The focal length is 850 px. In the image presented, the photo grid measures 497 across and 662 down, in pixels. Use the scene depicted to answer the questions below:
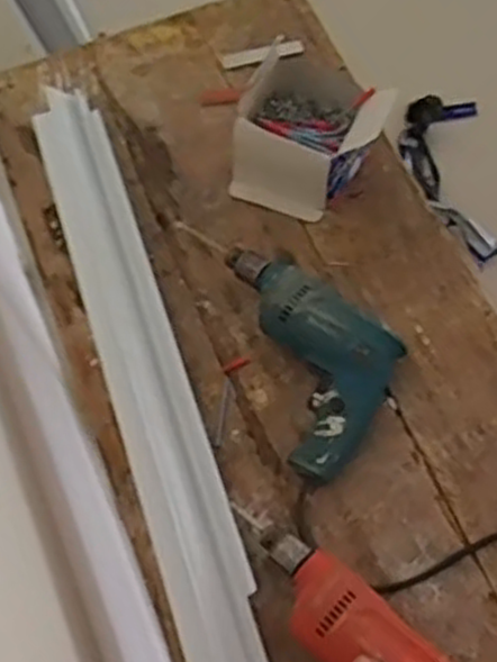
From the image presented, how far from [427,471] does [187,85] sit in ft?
1.862

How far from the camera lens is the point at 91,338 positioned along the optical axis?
2.954ft

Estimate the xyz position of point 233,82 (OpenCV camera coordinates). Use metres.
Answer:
(-0.018, -0.304, 1.066)

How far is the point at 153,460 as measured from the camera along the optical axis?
81.1 cm

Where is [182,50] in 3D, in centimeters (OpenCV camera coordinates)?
(-8.2, -35.5, 110.6)

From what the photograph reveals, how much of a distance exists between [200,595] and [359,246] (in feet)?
1.382

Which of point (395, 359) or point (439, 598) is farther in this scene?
point (395, 359)

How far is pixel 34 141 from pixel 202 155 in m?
0.204

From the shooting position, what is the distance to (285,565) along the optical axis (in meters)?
0.739

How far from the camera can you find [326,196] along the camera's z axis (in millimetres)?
944

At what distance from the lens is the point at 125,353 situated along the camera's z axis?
0.876 metres

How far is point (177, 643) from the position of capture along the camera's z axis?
747 millimetres

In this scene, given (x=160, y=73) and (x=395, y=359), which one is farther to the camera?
(x=160, y=73)

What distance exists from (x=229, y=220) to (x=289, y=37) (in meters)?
0.277

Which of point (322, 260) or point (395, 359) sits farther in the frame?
point (322, 260)

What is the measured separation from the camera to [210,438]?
0.840 meters

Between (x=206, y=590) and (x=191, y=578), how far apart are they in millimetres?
17

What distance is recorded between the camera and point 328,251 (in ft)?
3.102

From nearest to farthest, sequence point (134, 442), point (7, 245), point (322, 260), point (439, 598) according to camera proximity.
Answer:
point (439, 598) < point (134, 442) < point (322, 260) < point (7, 245)

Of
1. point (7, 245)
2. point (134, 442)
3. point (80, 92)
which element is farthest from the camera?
point (7, 245)

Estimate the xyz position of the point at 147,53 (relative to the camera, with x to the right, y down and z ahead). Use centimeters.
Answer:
(-12.6, -35.0, 110.6)

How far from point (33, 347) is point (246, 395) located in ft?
1.859

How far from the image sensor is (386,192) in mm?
968
